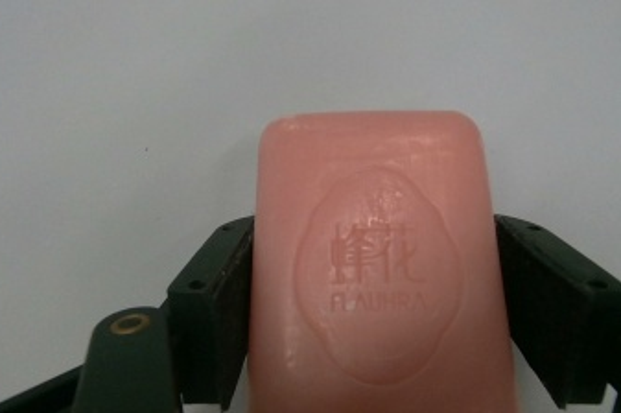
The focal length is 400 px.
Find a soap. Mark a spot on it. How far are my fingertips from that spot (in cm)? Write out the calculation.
Where the fingertips would meet: at (367, 248), depth ≈ 11.4 cm
Soap: at (380, 358), depth ≈ 7.5 cm
Ahead = object depth - fingertip depth = 7.5 - 11.4 = -3.9 cm
Right of the fingertips ≈ -0.1 cm
Down from the fingertips ≈ 1.8 cm
Distance = √(ahead² + right² + down²) = √((-3.9)² + (-0.1)² + 1.8²) = 4.3 cm
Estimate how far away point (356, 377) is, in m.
0.07
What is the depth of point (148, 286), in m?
0.11
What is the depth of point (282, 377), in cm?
7.5
